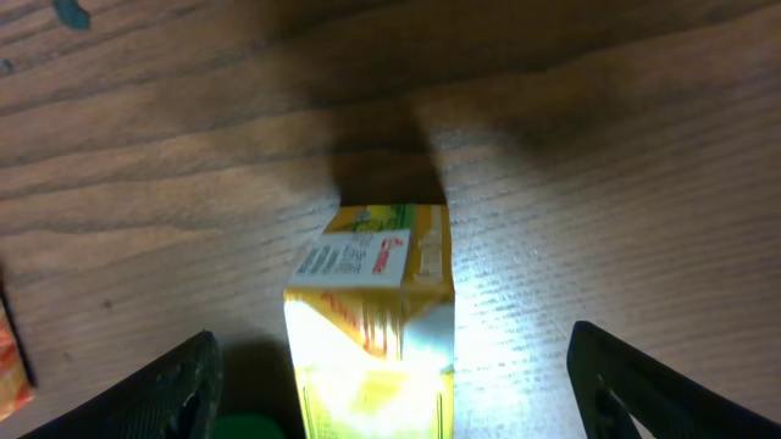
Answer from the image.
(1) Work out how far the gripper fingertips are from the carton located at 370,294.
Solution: 2.1 cm.
